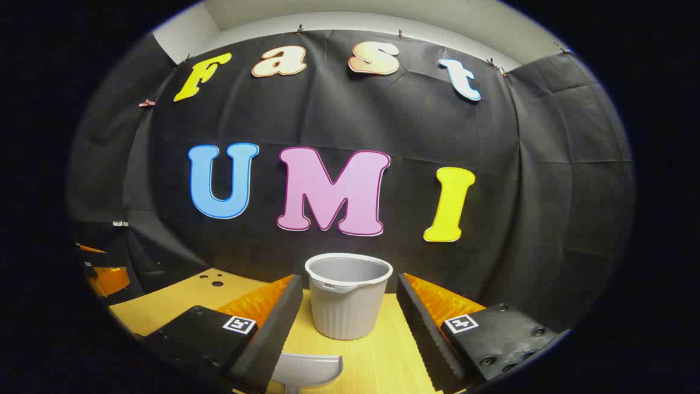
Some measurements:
distance to pixel (301,227) minus distance to the bin at (348,302) = 0.274 m
pixel (374,158) depth = 0.607 m
distance from camera to pixel (491,286) = 0.622 m
measured distance the bin at (348,302) to pixel (440,115) = 0.762 m
depth of pixel (309,224) = 0.639 m
camera-to-pixel (298,256) distance = 0.662 m
direct distance pixel (309,224)–pixel (246,174) = 0.301 m
